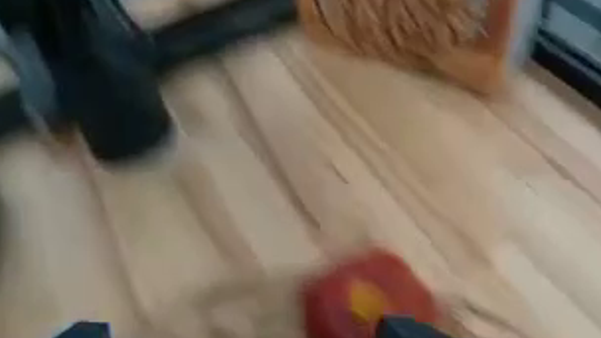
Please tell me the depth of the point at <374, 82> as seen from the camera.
Approx. 60.1 cm
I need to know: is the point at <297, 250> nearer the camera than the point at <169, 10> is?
Yes
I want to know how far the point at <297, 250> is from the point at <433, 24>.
Approx. 22.2 cm
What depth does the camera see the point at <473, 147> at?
Approx. 53.2 cm
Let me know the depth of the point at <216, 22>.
Approx. 67.6 cm
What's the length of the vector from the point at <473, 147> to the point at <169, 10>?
Approx. 36.2 cm
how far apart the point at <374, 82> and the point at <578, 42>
Approx. 16.5 cm
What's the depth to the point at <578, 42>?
Approx. 58.8 cm
